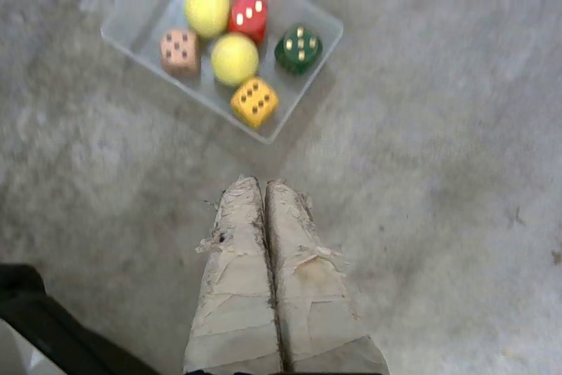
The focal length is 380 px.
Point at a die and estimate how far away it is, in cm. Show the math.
Location: (255, 98)
Endpoints: (239, 117), (269, 87)
Span in the image = sqrt((269 - 239)**2 + (117 - 87)**2) = 42 px
Actual span ~ 5.7 cm
Distance = focal length * actual span / span in the image = 380 * 5.7 / 42 = 51.6 cm
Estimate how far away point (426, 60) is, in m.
0.546
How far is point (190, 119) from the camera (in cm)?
55.9
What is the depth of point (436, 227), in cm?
55.1
